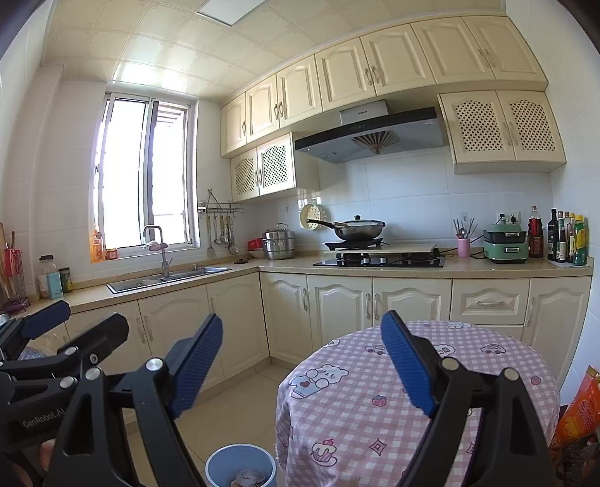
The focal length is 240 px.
<question>Depth comparison between pixel (240, 143) and pixel (472, 233): which is farther?</question>
<answer>Pixel (240, 143).</answer>
<question>I wonder if pixel (238, 237) is further away from the camera than pixel (383, 177).</question>
<answer>Yes.</answer>
<question>Depth reading at pixel (322, 300)?</question>
<answer>1.33 metres.</answer>
